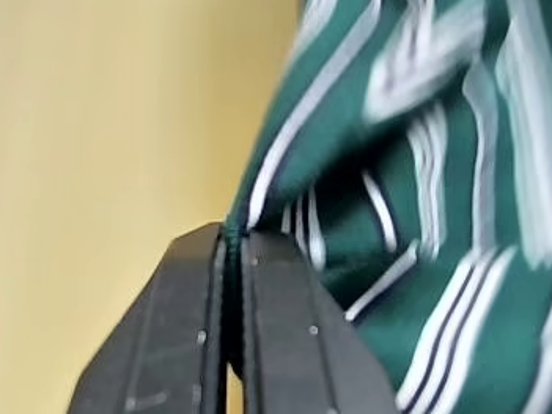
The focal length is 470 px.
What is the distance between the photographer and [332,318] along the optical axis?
0.067 m

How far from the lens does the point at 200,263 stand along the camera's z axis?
76mm

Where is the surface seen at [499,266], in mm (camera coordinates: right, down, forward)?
(69, 18, 158)

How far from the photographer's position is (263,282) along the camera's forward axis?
0.072 metres

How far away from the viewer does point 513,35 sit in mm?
173

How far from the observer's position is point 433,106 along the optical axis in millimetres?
167

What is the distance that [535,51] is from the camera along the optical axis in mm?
172

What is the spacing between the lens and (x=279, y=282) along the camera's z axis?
7.2 cm

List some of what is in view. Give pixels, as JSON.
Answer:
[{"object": "striped cloth", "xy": [469, 167]}]

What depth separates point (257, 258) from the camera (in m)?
0.077

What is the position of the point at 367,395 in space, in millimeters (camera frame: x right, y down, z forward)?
(11, 22, 60)
